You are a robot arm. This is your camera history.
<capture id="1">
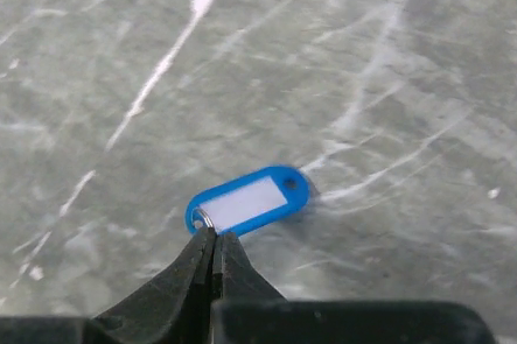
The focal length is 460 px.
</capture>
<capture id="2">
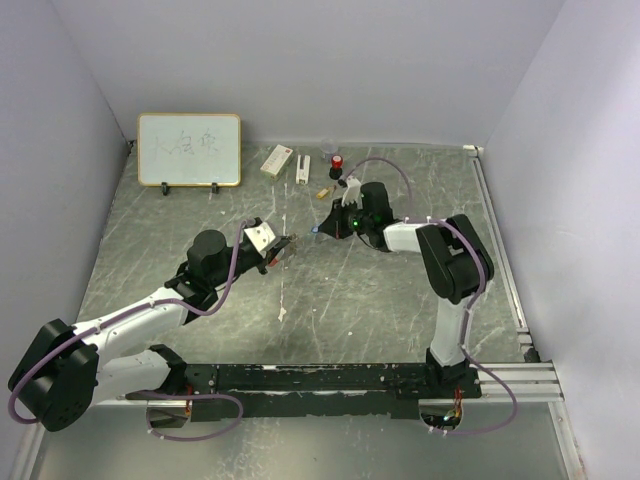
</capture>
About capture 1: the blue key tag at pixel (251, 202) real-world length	5.4 cm.
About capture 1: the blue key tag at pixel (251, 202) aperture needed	2.1 cm.
